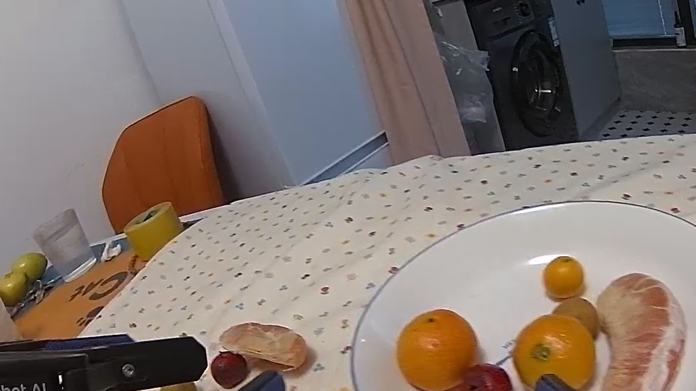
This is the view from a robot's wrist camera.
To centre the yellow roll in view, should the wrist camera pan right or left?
left

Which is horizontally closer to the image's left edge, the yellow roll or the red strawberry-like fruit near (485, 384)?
the yellow roll

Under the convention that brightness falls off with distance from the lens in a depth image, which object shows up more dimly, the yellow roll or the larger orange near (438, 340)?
the yellow roll

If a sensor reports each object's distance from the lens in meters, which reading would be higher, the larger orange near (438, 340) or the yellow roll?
the yellow roll

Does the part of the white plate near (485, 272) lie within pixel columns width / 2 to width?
yes

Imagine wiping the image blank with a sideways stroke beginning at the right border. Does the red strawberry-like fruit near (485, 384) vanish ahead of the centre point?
yes

